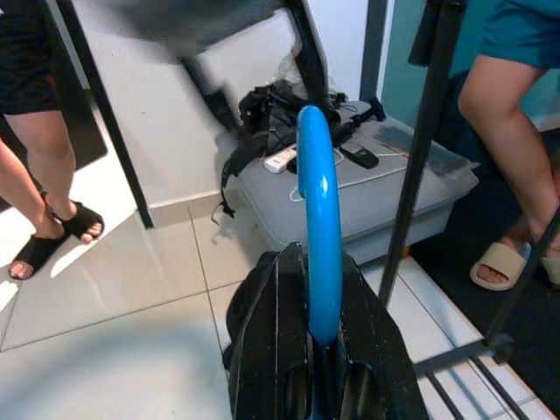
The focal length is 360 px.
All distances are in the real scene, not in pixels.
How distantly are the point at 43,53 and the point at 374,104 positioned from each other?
0.86 meters

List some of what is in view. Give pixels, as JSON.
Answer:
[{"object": "blue plastic hanger hook", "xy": [319, 254]}]

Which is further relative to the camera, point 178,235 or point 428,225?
point 178,235

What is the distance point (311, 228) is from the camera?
2.65 inches

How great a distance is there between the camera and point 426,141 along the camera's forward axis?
0.38m

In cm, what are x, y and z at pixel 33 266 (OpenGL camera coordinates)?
(-81.3, -20.4, -115.8)

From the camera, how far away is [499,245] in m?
1.02

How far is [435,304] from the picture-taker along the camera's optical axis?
0.91 metres

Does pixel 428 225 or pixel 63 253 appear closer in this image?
pixel 428 225

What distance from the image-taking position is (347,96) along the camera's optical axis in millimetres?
1175

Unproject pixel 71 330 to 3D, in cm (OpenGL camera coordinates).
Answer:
(-55.9, -33.7, -94.0)

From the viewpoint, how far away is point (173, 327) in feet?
3.00

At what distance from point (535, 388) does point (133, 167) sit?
1256mm

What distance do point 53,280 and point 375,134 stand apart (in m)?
1.08

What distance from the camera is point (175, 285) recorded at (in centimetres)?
102.2

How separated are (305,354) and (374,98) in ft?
3.42

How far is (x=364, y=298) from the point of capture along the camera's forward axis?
3.07 inches
